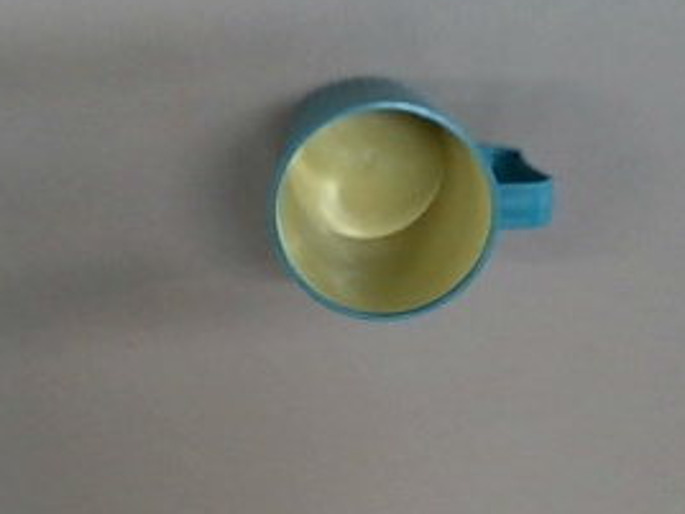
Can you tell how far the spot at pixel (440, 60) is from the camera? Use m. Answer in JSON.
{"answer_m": 0.436}

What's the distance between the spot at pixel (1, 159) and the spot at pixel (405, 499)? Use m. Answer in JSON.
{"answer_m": 0.255}

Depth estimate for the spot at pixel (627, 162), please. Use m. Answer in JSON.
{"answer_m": 0.453}

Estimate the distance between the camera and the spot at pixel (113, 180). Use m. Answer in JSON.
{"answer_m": 0.445}

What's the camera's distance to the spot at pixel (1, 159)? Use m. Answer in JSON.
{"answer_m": 0.440}

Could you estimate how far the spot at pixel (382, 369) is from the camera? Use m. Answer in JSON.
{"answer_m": 0.478}

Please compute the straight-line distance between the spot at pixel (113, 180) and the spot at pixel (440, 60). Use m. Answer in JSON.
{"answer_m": 0.156}

